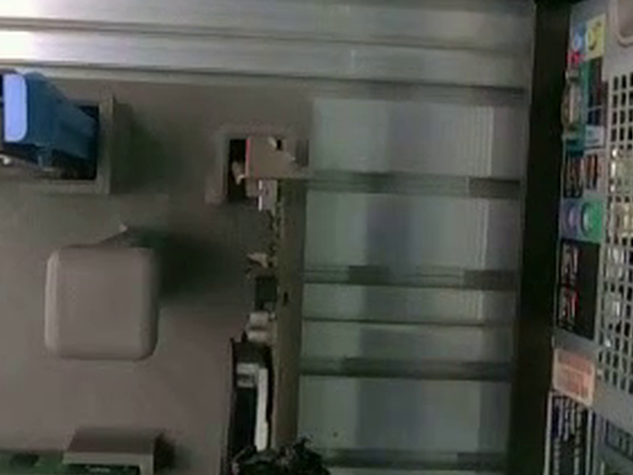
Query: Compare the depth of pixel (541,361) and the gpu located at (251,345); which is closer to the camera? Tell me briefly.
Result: The gpu located at (251,345), I think.
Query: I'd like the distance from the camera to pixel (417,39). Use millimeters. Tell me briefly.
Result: Its depth is about 381 millimeters.
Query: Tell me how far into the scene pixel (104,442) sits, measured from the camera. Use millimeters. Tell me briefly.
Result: It's 361 millimeters away.
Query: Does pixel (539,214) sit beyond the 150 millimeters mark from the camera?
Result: yes
